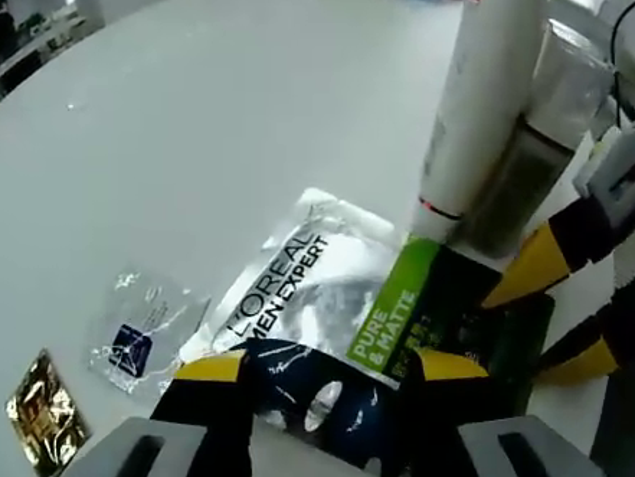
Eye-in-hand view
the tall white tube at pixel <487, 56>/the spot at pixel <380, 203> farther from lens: the spot at pixel <380, 203>
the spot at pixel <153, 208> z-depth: 6.9 inches
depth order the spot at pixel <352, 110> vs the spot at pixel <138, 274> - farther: the spot at pixel <352, 110>
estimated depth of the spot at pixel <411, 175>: 7.4 inches
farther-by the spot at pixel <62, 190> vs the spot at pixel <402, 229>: 1.0 inches
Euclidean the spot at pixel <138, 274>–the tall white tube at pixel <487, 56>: 7.3 inches
